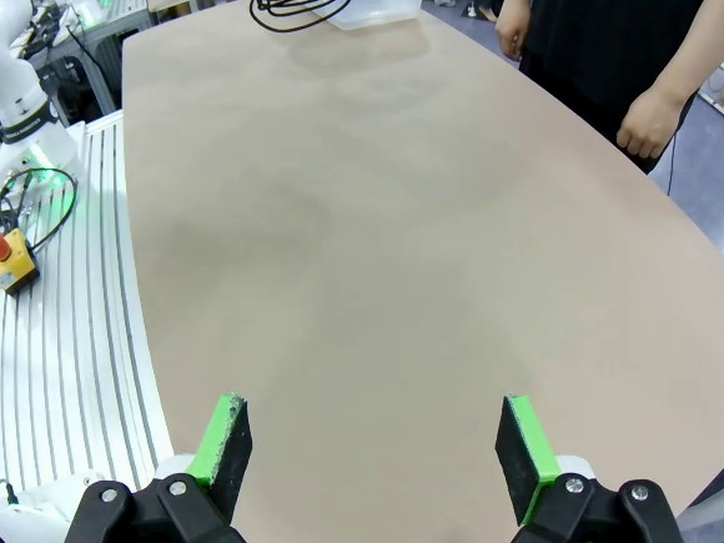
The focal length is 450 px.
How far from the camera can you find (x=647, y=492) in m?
0.079

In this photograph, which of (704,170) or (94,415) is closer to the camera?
(94,415)

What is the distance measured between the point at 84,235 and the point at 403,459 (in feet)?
2.151

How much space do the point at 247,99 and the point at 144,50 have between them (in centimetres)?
39.4

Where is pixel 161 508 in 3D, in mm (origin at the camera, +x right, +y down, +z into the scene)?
(-45, 53, 84)

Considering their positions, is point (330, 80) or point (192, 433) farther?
point (330, 80)

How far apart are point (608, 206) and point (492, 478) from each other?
0.331 m

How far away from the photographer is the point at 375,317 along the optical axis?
15.09 inches

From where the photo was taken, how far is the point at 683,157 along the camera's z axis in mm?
1924

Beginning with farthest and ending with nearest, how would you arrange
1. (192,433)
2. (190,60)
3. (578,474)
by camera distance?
(190,60)
(192,433)
(578,474)

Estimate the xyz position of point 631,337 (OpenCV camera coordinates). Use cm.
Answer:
(24.4, 5.8, 35.7)

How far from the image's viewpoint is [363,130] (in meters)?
0.546

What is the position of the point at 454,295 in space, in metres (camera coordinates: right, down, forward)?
(0.082, 0.021, 0.393)

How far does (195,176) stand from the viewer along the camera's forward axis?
0.510 m

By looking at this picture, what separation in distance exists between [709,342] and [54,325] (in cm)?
83.3

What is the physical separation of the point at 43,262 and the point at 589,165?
849 mm

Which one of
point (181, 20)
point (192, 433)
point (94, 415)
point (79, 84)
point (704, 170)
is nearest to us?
point (192, 433)

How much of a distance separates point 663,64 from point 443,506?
74.8 cm

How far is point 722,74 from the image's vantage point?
7.221 ft

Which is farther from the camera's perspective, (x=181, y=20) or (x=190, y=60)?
(x=181, y=20)

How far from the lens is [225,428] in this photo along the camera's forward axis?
0.362 feet

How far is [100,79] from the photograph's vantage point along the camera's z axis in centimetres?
160.5

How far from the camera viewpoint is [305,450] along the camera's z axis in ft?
1.037
